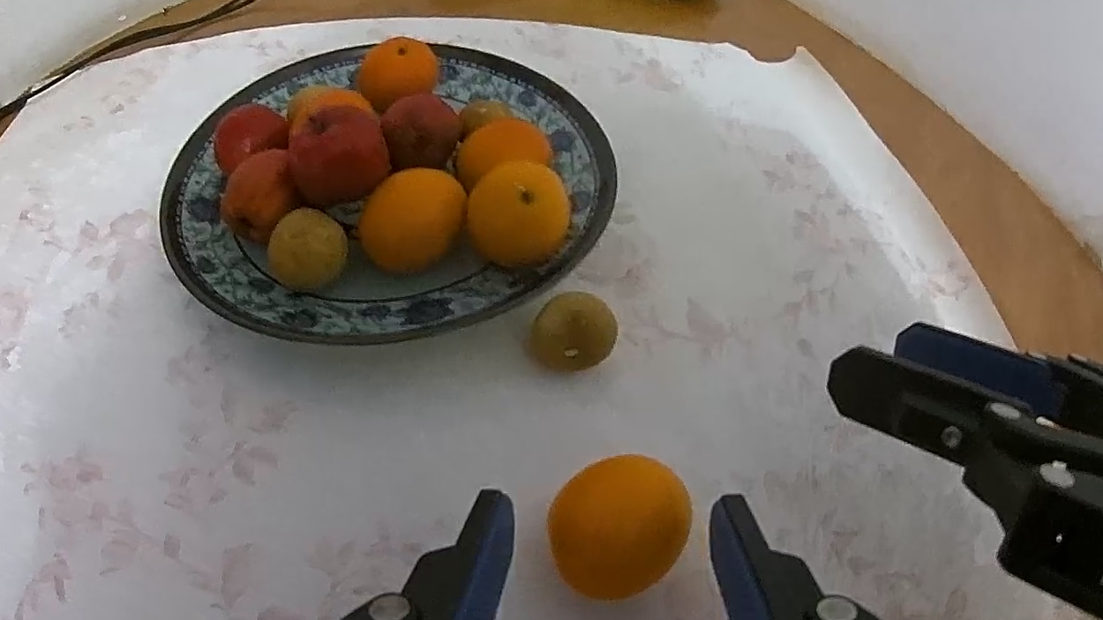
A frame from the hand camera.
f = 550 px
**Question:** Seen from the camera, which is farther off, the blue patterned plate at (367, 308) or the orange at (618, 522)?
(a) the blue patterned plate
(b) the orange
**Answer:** (a) the blue patterned plate

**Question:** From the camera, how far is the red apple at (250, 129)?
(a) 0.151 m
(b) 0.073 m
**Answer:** (a) 0.151 m

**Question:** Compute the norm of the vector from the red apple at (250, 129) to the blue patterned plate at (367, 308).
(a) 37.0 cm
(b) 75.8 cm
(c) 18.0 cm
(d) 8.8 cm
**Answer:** (d) 8.8 cm

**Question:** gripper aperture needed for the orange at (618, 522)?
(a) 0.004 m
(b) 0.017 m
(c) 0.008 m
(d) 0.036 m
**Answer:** (d) 0.036 m

